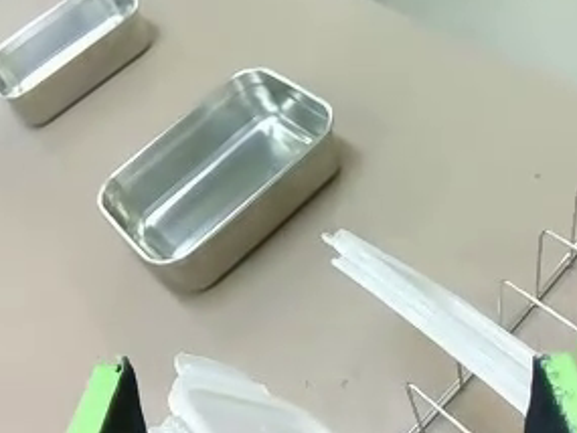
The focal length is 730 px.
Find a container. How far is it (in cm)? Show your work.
Pixel: (231, 170)
Edges: (136, 254), (312, 95)
Span in pixels = √((312 − 136)² + (254 − 95)²) = 237 px
Actual span ≈ 19.0 cm
Depth = focal length × actual span / span in pixels = 730 × 19.0 / 237 = 58.5 cm
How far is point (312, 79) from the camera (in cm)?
68.1
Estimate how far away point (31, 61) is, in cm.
82.8
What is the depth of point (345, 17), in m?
0.726
